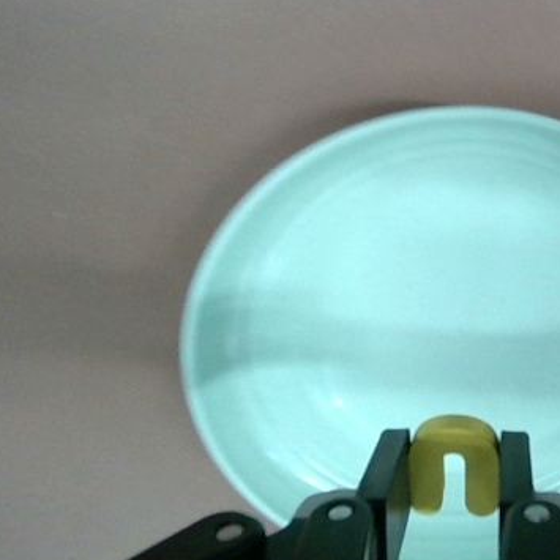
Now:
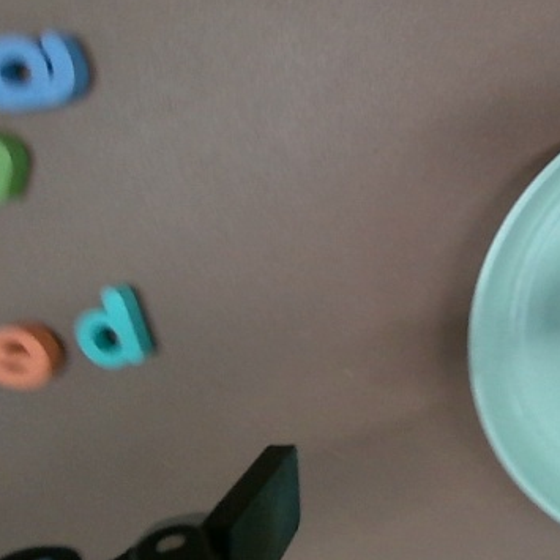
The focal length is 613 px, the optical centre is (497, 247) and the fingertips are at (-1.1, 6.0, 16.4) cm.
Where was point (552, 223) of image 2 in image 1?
[364, 176]
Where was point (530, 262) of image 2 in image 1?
[322, 203]
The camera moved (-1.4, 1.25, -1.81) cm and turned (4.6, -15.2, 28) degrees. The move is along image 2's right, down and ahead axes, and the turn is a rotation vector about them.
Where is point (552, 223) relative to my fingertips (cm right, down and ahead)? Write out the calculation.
Match in image 1: (364, 176)
Lens distortion: small
Without the rotation = (364, 176) rotated by (-4.6, 15.2, -28) degrees = (517, 255)
Shift in x = 517 - 552 = -35 px
Pixels from centre = 517 - 497 = 20 px
Depth = (focal length × move right - pixels from centre × move ahead) / shift = (613 × (-1.4) - 20 × (-1.81)) / (-35) = (-858.2 - (-36.2)) / (-35) = -822 / (-35) = 23.5 cm
Right of the camera = (x - centre x) × depth / focal length = (552 - 497) × 23.5 / 613 = 2.1 cm
Down from the camera = (y - centre y) × depth / focal length = (223 - 247) × 23.5 / 613 = -0.9 cm
From the fingertips = (right, down, depth) - fingertips = (2.1, -0.9, 23.5) - (-1.1, 6.0, 16.4) = (3.2, -6.9, 7.1) cm
If I closed now, would that point be between the fingertips? no
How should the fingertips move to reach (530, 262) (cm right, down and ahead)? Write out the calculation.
Match in image 1: (322, 203)
Lens distortion: small
Without the rotation = (322, 203) rotated by (-4.6, 15.2, -28) degrees = (494, 297)
Shift in x = 494 - 530 = -36 px
Pixels from centre = 494 - 497 = -3 px
Depth = (focal length × move right - pixels from centre × move ahead) / shift = (613 × (-1.4) - (-3) × (-1.81)) / (-36) = (-858.2 - 5.43) / (-36) = -863.63 / (-36) = 24.0 cm
Right of the camera = (x - centre x) × depth / focal length = (530 - 497) × 24.0 / 613 = 1.3 cm
Down from the camera = (y - centre y) × depth / focal length = (262 - 247) × 24.0 / 613 = 0.6 cm
From the fingertips = (right, down, depth) - fingertips = (1.3, 0.6, 24.0) - (-1.1, 6.0, 16.4) = (2.4, -5.4, 7.6) cm
If I closed now, would that point be between the fingertips? no
